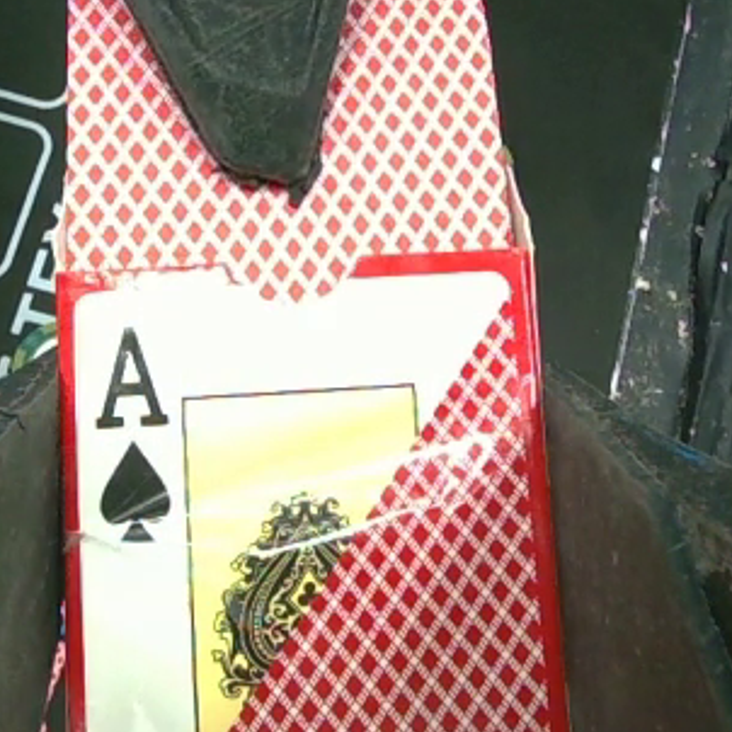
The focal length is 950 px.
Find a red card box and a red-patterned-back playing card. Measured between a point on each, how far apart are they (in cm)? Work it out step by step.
Red card box: at (410, 711), depth ~ 5.3 cm
Red-patterned-back playing card: at (313, 590), depth ~ 11.9 cm
Difference across the image ~ 1.7 cm
Depth difference = 11.9 - 5.3 = 6.6 cm
Total distance = sqrt(difference across the image**2 + depth difference**2) = sqrt(1.7**2 + 6.6**2) = 6.8 cm
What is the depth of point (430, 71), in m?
0.137
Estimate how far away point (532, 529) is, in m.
0.120
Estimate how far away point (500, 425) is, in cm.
12.5
